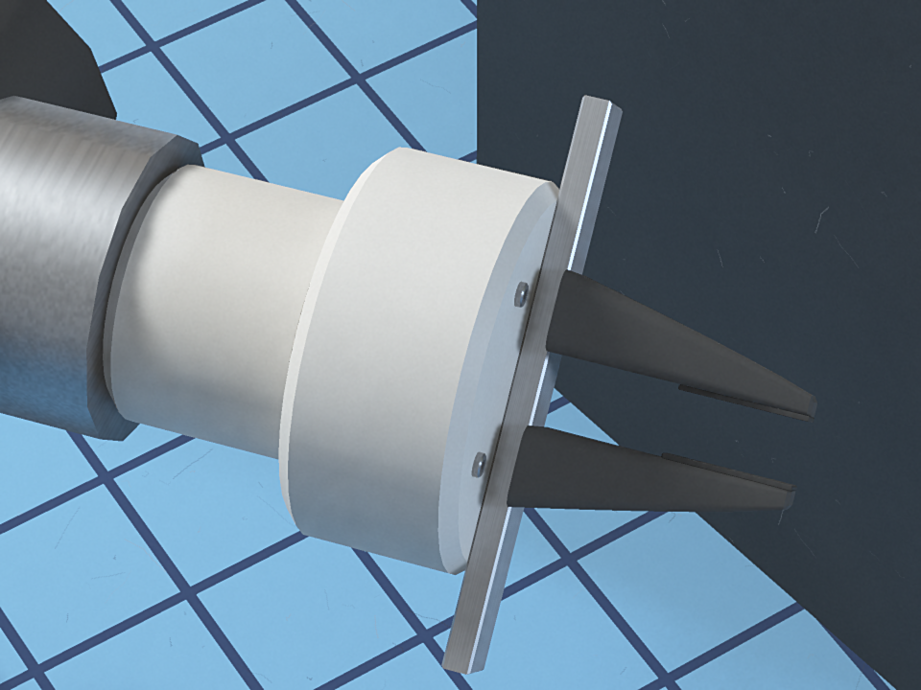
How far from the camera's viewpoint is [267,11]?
1066 millimetres

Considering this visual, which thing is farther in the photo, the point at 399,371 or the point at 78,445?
the point at 78,445

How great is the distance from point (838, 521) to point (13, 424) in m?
0.252

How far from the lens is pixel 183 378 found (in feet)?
2.077

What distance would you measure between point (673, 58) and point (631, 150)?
4.7 centimetres

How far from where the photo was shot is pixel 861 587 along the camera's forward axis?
0.882 meters

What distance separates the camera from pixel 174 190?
64.0 centimetres

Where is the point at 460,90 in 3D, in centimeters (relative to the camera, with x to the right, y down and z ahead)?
(0.0, -8.3, 104.4)

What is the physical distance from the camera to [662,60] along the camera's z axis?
0.817 meters

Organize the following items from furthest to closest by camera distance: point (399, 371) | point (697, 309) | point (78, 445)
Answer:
1. point (78, 445)
2. point (697, 309)
3. point (399, 371)

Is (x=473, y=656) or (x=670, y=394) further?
(x=670, y=394)

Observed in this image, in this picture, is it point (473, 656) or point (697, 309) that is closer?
point (473, 656)

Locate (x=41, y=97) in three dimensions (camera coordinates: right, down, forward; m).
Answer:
(-0.087, -0.051, 0.665)

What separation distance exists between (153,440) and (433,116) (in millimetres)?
155

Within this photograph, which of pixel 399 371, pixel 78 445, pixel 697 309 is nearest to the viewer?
pixel 399 371

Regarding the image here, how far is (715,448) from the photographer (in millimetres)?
906

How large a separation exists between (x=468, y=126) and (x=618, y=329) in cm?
41.3

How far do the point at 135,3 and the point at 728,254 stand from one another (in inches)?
11.91

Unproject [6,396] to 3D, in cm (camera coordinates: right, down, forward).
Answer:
(-9.2, 1.0, 64.8)

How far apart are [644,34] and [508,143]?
0.318 ft

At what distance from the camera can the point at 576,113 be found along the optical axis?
0.866 meters

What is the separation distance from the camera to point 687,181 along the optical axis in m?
0.839

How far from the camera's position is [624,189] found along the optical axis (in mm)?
868
